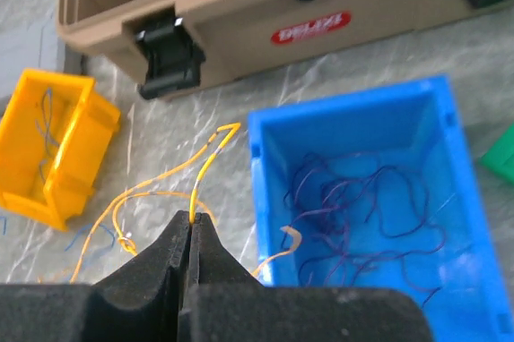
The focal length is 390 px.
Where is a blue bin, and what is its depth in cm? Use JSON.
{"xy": [388, 125], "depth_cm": 33.1}
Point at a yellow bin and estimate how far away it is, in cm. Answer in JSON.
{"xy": [64, 159], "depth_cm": 43.8}
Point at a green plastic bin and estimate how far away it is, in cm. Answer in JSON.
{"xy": [512, 159], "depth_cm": 31.5}
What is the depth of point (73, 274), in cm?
47.5
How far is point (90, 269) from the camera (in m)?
0.469
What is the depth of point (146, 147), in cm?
49.3
